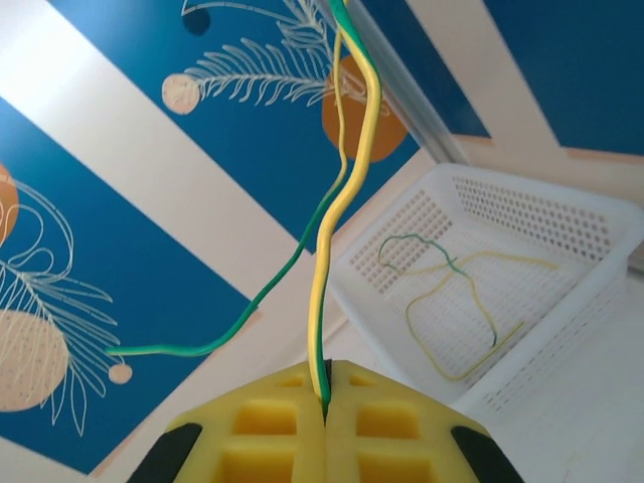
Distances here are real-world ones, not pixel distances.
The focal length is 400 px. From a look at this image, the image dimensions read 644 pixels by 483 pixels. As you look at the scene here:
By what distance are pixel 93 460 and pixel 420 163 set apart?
2.432 feet

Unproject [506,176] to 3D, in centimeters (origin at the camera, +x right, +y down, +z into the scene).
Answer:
(22.8, -7.9, 48.1)

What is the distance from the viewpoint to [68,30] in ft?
1.55

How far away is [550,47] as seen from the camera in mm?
330

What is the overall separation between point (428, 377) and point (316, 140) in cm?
36.6

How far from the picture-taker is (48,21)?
1.525 feet

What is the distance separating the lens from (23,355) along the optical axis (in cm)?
57.8

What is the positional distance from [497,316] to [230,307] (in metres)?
0.40

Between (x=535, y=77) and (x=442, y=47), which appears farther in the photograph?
(x=442, y=47)

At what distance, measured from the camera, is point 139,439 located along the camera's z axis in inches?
26.47

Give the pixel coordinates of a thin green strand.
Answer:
(255,304)

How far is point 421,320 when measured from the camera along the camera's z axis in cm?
55.5

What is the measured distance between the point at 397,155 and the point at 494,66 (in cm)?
24.2

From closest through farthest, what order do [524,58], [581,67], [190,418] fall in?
[190,418], [581,67], [524,58]

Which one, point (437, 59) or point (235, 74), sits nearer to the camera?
point (437, 59)

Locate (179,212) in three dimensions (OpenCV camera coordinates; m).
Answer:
(-0.204, -0.042, 0.574)

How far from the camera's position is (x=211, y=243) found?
60.1 centimetres

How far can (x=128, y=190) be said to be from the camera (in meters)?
0.55
